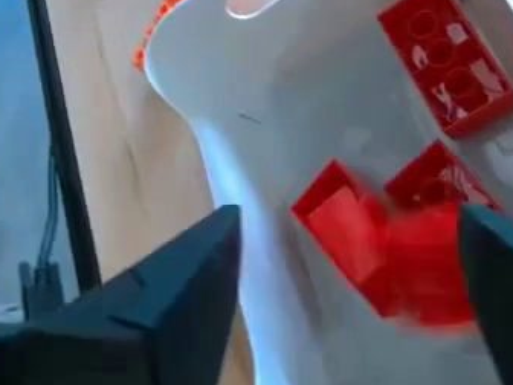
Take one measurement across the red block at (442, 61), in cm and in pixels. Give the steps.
Real size ≈ 3.2 cm
Edges: (412, 79), (479, 40)
Size in pixels = √((479 - 412)² + (79 - 40)²) = 78 px
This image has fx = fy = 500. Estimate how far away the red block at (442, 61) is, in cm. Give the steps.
Depth = focal length · real size / size in pixels = 500 · 3.2 / 78 = 20.5 cm
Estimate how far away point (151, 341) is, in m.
0.060
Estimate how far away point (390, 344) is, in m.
0.218
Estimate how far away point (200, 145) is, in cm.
22.2
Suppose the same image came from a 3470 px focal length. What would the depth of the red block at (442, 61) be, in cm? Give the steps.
Depth = focal length · real size / size in pixels = 3470 · 3.2 / 78 = 142.4 cm
